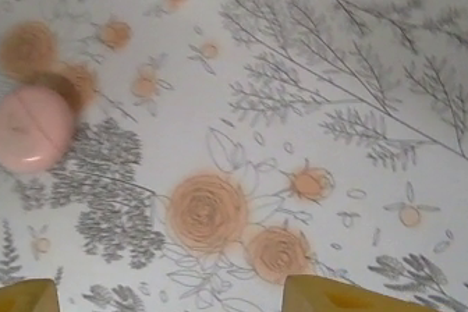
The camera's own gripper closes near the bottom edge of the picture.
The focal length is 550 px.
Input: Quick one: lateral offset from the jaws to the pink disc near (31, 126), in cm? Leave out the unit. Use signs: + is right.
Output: -7.2
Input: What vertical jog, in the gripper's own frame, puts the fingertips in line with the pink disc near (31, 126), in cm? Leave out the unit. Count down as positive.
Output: 6.8
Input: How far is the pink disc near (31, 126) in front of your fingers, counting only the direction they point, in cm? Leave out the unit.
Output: 19.0
